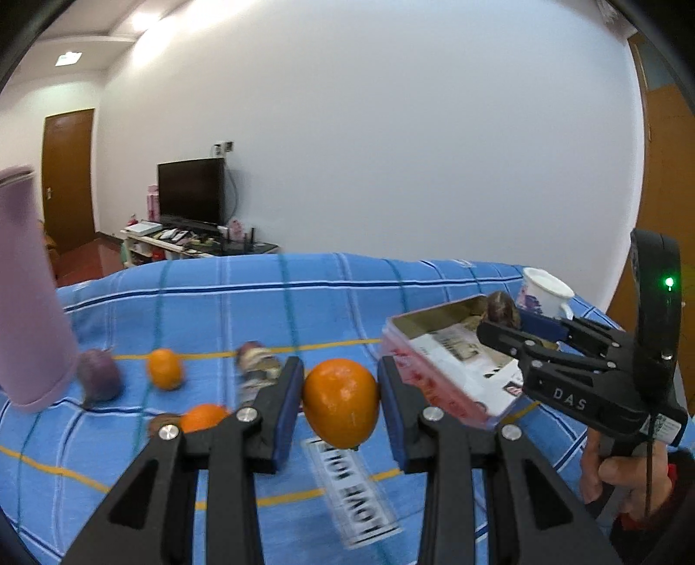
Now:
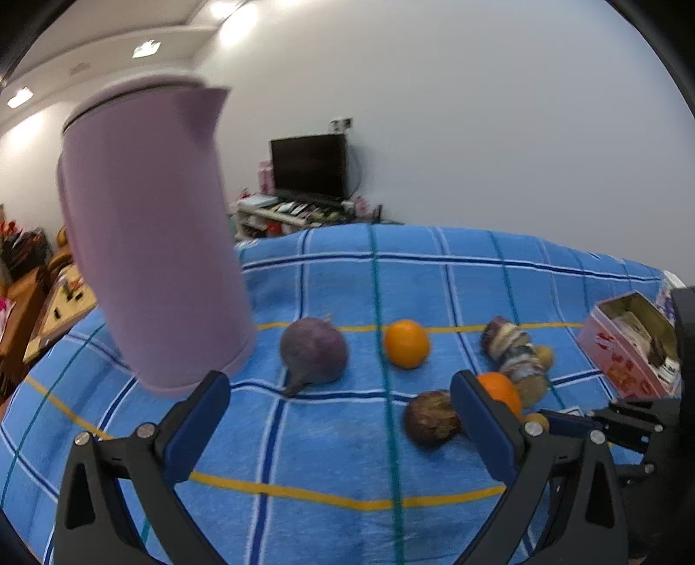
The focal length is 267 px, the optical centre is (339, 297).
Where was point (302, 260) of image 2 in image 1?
[110, 299]
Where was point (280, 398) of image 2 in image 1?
[81, 411]
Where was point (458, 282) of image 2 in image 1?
[234, 309]
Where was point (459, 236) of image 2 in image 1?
[244, 264]
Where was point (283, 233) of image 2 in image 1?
[166, 260]
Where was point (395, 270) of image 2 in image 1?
[177, 303]
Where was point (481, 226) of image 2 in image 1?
[352, 243]
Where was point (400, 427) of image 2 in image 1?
[145, 438]
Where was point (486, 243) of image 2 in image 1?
[272, 268]
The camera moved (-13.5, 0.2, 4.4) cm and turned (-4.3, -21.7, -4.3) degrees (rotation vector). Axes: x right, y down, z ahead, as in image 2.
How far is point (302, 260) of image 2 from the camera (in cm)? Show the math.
In image 1: (110, 299)
Lens distortion: too large to triangulate
Depth by eye ≈ 28.6 cm
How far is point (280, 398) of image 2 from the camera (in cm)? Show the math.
In image 1: (81, 411)
Lens distortion: too large to triangulate
Depth by eye ≈ 18.1 cm
